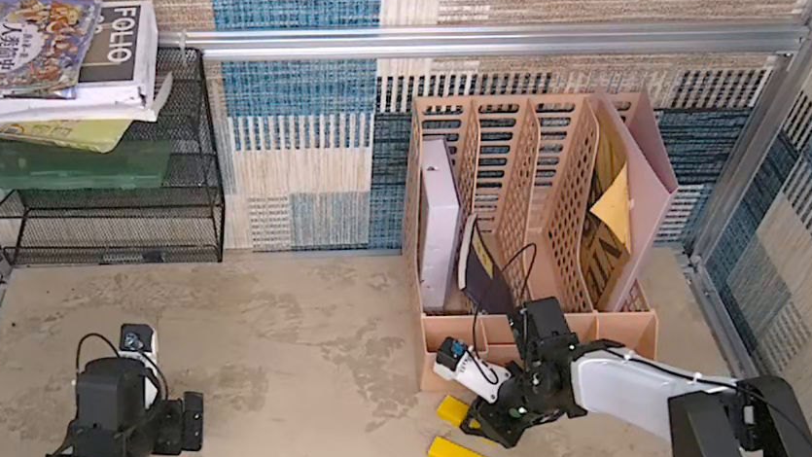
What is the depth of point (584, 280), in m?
1.075
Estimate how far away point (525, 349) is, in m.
0.863
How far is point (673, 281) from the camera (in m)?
1.212
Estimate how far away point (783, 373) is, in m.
1.072
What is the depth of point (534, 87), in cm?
104.8
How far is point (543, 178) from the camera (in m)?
1.167
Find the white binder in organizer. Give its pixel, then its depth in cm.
(441, 197), 100.7 cm
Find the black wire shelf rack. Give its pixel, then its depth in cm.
(182, 220), 121.2 cm
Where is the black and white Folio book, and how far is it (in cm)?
(120, 80), 82.1 cm
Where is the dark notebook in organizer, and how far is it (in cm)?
(488, 283), 109.9 cm
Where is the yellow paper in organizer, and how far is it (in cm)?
(613, 206), 92.3 cm
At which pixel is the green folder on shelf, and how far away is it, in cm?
(127, 166), 102.0 cm
